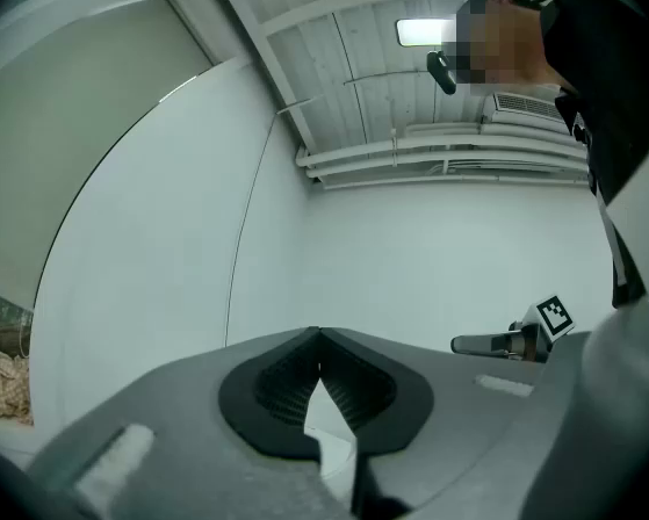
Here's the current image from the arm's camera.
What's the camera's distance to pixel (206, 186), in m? ~0.687 m
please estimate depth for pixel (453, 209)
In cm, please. ~141.9 cm
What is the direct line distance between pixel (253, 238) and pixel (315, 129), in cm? ~132.2 cm
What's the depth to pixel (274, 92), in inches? ~44.3 in
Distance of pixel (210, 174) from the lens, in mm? ~702 mm
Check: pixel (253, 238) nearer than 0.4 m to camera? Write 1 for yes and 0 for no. 0
